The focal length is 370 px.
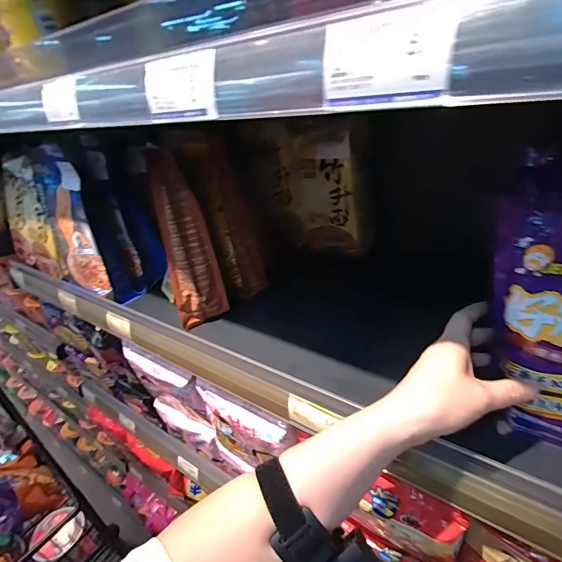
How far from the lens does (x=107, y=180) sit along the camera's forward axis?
0.617m

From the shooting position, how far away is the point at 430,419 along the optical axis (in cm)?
25.2

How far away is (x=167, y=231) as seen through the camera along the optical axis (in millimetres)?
504

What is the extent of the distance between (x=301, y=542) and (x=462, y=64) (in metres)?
0.293

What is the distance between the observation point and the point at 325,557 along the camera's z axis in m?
0.258

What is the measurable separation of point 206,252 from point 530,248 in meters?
0.398

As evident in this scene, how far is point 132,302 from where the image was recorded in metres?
0.676

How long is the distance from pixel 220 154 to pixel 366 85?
1.209 ft

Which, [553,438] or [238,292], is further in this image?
[238,292]

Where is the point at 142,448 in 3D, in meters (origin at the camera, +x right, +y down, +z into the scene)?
(-0.359, 0.437, 0.956)

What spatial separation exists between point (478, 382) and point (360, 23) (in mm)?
244

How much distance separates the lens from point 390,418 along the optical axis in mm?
261

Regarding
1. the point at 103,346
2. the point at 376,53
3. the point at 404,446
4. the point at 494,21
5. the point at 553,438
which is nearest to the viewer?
the point at 494,21

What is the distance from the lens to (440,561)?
1.309 feet

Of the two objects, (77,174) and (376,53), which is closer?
(376,53)

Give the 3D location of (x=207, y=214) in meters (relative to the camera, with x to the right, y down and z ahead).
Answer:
(-0.101, -0.091, 0.533)

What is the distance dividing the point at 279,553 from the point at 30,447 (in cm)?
96.3

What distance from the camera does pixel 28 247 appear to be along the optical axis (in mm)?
840

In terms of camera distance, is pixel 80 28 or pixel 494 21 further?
pixel 80 28

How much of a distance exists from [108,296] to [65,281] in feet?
0.657

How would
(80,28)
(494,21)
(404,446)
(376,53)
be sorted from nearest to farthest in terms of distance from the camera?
(494,21), (376,53), (404,446), (80,28)

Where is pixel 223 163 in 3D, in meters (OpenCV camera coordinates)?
(-0.079, -0.162, 0.537)

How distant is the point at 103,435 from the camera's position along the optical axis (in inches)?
52.76
